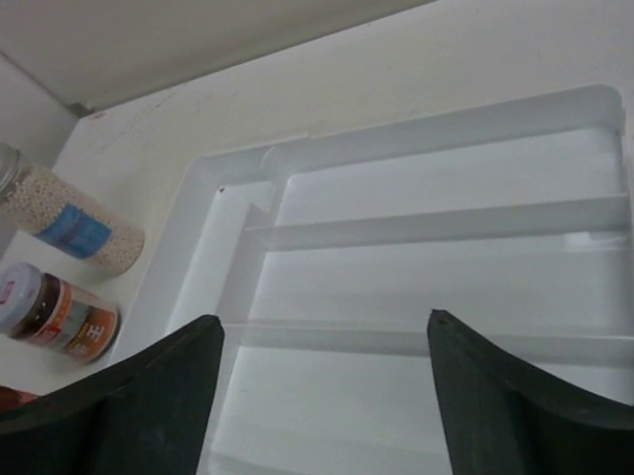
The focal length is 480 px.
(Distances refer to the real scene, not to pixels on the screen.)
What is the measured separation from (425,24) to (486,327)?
311mm

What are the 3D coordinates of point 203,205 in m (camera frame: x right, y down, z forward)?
(-0.108, -0.031, 0.463)

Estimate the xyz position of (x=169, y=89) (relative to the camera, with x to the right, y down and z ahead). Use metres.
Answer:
(-0.199, -0.199, 0.659)

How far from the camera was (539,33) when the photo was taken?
1.229 feet

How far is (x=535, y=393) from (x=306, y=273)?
29.2 centimetres

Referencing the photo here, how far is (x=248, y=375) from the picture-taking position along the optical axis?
34.4cm

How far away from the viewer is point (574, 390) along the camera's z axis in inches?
3.17

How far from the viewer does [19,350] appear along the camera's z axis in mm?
520

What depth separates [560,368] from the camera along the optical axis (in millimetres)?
243

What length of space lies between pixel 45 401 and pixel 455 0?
1.568 ft

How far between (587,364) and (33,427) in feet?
0.833

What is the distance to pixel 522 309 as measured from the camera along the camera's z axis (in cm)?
26.9

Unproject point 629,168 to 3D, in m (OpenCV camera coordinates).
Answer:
(0.175, -0.038, 0.257)

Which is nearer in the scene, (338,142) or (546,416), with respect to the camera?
(546,416)

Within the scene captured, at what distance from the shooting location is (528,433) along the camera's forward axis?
0.066 meters

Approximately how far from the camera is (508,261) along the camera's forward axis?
0.289 meters

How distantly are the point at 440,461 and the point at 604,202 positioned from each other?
16.9 centimetres

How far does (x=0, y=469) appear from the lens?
0.175 ft

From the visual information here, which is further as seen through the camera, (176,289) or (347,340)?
(176,289)

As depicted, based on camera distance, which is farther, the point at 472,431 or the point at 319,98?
the point at 319,98

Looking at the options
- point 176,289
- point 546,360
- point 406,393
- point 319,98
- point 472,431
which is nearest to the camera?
point 472,431

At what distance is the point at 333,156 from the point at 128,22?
0.399 metres

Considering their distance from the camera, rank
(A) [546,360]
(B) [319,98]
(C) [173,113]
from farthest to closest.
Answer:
(C) [173,113]
(B) [319,98]
(A) [546,360]
